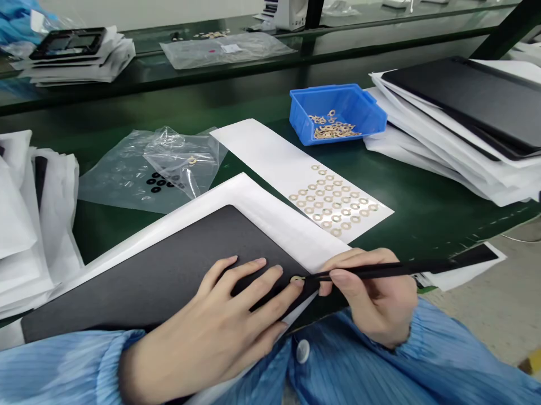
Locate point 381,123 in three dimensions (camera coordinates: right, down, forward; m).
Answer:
(0.168, -0.160, 0.269)

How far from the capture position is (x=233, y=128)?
12.90 inches

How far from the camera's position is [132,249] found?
0.19 meters

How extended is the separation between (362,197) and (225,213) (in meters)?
0.19

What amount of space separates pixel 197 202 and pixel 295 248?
0.457ft

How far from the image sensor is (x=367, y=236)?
0.738ft

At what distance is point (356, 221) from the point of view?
234 mm

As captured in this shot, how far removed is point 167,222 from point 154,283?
83 mm

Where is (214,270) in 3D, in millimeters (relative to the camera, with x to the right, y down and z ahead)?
(-53, 84, 162)

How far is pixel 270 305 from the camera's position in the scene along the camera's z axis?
5.47 inches

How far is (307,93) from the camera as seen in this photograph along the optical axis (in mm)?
301

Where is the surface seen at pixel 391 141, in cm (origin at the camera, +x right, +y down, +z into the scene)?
(19.3, -13.0, 28.5)

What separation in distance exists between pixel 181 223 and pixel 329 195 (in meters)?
0.20

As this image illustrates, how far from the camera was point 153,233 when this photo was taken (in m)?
0.20

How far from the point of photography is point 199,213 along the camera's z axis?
0.695 ft

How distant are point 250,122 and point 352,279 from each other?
0.36 meters

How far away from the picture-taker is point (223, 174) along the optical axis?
275 mm

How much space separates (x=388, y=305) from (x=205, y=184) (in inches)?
10.32
